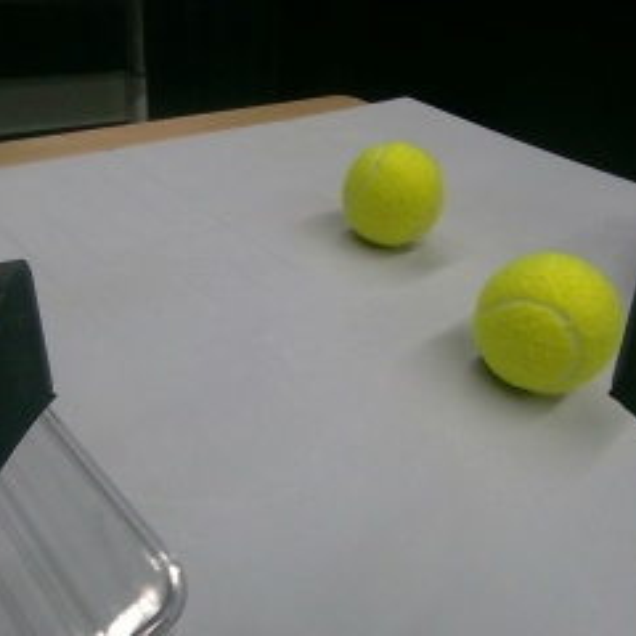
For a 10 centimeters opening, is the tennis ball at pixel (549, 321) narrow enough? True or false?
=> true
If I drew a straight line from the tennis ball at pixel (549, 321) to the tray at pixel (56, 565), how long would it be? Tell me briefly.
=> roughly 20.7 centimeters
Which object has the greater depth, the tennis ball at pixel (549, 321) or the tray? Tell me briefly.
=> I'd go with the tennis ball.
